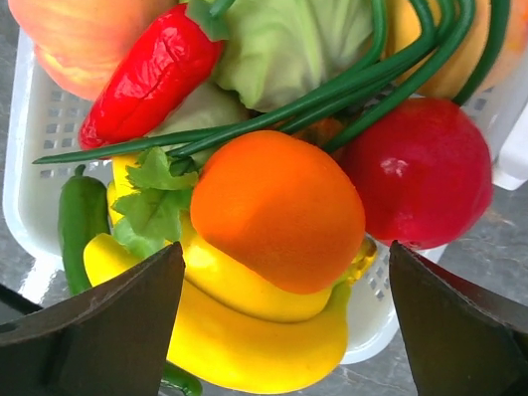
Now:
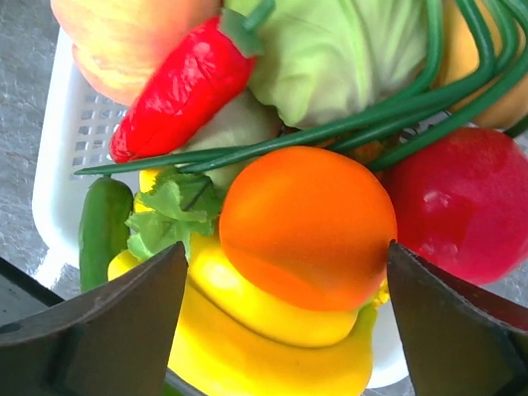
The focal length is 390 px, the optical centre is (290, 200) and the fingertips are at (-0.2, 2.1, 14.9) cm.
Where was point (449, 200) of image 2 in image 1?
[403, 164]
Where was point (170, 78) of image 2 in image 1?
[139, 62]
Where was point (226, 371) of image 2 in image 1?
[205, 346]
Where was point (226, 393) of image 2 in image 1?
[206, 368]
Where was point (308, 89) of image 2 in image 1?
[262, 69]
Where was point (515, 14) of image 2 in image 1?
out of view
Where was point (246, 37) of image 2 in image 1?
[212, 22]
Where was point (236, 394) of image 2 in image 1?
[216, 368]
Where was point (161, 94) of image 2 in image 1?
[131, 78]
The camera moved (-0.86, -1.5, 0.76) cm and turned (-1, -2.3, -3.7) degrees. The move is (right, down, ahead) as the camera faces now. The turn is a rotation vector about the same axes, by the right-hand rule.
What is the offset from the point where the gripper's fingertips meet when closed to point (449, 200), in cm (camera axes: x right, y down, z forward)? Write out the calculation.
Match in image 1: (403, 164)
Lens distortion: small
With the camera's turn undone = (403, 164) rotated by (1, 2.3, 3.7) degrees = (423, 165)
Parallax in y = 165 - 200 = -35 px
Pixels from centre = 165 - 200 = -35 px
Depth = (focal length * move down - pixels from centre * move ahead) / parallax = (390 * (-1.5) - (-35) * 0.76) / (-35) = (-585 - (-26.6)) / (-35) = -558.4 / (-35) = 16.0 cm
Right of the camera = (x - centre x) * depth / focal length = (449 - 290) * 16.0 / 390 = 6.5 cm
Down from the camera = (y - centre y) * depth / focal length = (200 - 200) * 16.0 / 390 = 0.0 cm
From the fingertips = (right, down, depth) - fingertips = (6.5, 0.0, 16.0) - (-0.2, 2.1, 14.9) = (6.7, -2.1, 1.1) cm
Would closing now pinch that exact spot? no
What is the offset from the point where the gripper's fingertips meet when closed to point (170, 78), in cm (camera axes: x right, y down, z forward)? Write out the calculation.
Match in image 1: (139, 62)
Lens distortion: small
With the camera's turn undone = (139, 62) rotated by (1, 2.3, 3.7) degrees = (165, 47)
Parallax in y = 47 - 78 = -31 px
Pixels from centre = 47 - 200 = -153 px
Depth = (focal length * move down - pixels from centre * move ahead) / parallax = (390 * (-1.5) - (-153) * 0.76) / (-31) = (-585 - (-116.28)) / (-31) = -468.72 / (-31) = 15.1 cm
Right of the camera = (x - centre x) * depth / focal length = (170 - 290) * 15.1 / 390 = -4.6 cm
Down from the camera = (y - centre y) * depth / focal length = (78 - 200) * 15.1 / 390 = -4.7 cm
From the fingertips = (right, down, depth) - fingertips = (-4.6, -4.7, 15.1) - (-0.2, 2.1, 14.9) = (-4.4, -6.8, 0.2) cm
Would closing now pinch that exact spot? no
